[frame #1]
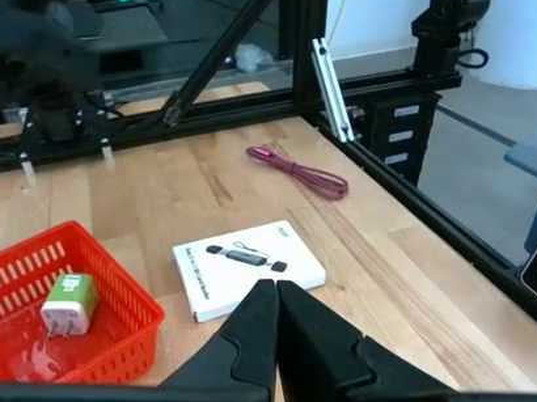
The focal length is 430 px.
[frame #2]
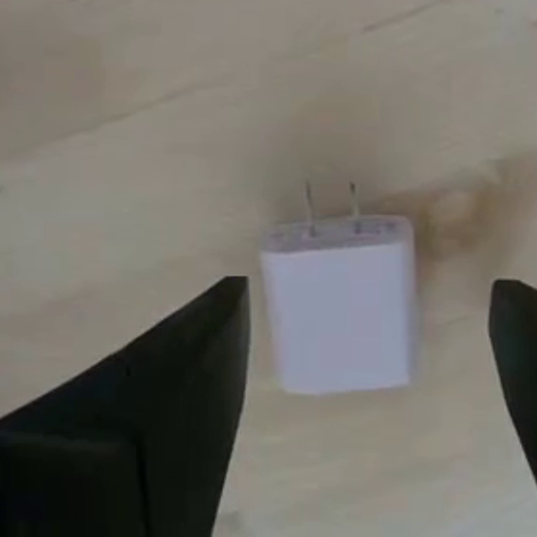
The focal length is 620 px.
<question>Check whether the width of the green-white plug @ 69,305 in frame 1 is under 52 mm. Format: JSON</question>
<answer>{"estimate": true}</answer>
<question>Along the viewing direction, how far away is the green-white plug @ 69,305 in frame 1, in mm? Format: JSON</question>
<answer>{"estimate_mm": 323}</answer>
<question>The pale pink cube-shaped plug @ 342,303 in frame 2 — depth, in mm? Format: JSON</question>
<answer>{"estimate_mm": 166}</answer>
